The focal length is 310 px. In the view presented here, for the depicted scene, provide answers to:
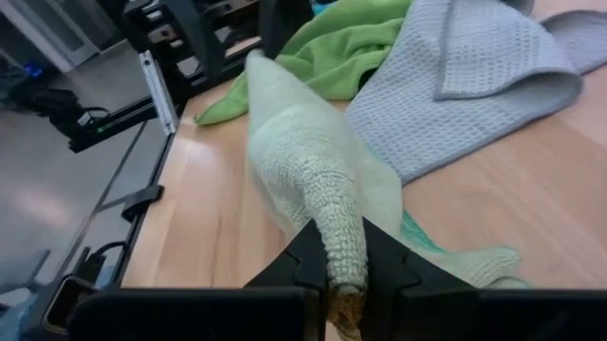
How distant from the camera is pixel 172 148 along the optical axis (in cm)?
47.3

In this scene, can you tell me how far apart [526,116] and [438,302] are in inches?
10.37

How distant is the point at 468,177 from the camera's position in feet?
0.760

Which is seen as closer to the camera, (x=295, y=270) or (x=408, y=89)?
(x=295, y=270)

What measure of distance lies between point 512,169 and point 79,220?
100.22 inches

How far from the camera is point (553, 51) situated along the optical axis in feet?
0.861

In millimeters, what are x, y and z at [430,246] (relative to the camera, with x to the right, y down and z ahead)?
(81, 48, 199)

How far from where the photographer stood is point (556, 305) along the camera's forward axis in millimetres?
35

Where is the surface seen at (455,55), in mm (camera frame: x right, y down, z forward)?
(154, -120, 313)

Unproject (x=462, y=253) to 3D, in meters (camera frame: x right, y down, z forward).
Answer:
(0.096, 0.049, 0.186)

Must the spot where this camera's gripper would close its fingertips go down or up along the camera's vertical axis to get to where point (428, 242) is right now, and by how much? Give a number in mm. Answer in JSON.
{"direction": "down", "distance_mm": 29}

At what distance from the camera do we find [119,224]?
0.378 metres

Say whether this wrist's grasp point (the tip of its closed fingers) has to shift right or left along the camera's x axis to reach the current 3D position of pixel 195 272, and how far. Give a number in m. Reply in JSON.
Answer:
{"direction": "left", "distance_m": 0.109}

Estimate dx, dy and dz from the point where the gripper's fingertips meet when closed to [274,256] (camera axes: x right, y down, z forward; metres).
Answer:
(-0.036, 0.051, 0.144)

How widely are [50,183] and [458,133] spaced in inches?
135.32

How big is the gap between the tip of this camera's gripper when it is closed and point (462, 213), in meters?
0.144

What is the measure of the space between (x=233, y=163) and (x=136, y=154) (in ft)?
8.017

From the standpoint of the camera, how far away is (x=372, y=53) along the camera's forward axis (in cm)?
35.6

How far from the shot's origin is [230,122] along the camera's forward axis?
0.451 meters

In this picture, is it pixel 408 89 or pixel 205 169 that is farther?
pixel 205 169

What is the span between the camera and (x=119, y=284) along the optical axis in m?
0.304

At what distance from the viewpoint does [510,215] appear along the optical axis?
19.9 cm

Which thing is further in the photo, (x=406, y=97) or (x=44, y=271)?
(x=44, y=271)

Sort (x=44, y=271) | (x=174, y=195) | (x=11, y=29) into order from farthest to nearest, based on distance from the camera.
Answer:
(x=11, y=29)
(x=44, y=271)
(x=174, y=195)

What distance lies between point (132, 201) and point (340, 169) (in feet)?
1.215

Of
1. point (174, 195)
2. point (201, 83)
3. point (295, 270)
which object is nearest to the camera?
point (295, 270)

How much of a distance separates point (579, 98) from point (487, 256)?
16.6 cm
